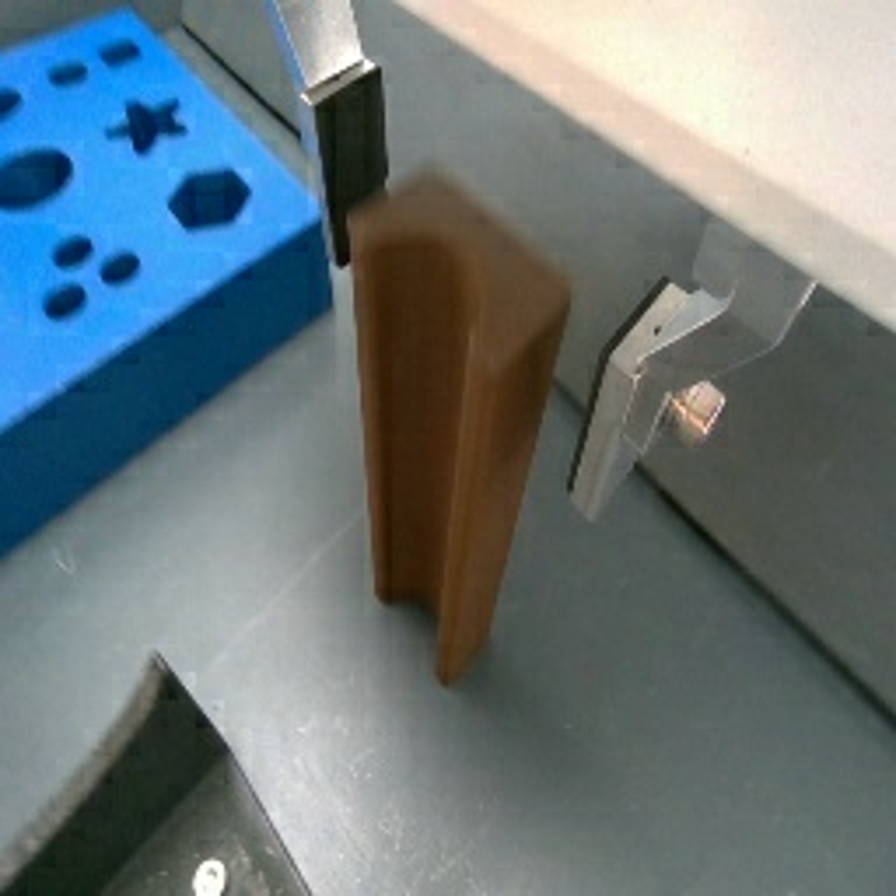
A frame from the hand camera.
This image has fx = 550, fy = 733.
By the rule that equal-sized things look smaller with distance, which of two equal-sized objects at these positions would seem largest, the block at column 155, row 250 or the tall brown slab at column 439, row 428?
A: the block
B: the tall brown slab
B: the tall brown slab
A rope from the camera is just long enough to reach the block at column 155, row 250. Would it reach the tall brown slab at column 439, row 428 too?
A: no
B: yes
B: yes
Rotate this picture by 180°. Which side is the block at column 155, row 250 on relative to the tall brown slab at column 439, row 428, right or left?
A: right
B: left
A: right
Which way should a virtual pan shift the view, right or left, so that the block at column 155, row 250 drifts toward the centre?
A: right
B: left
B: left
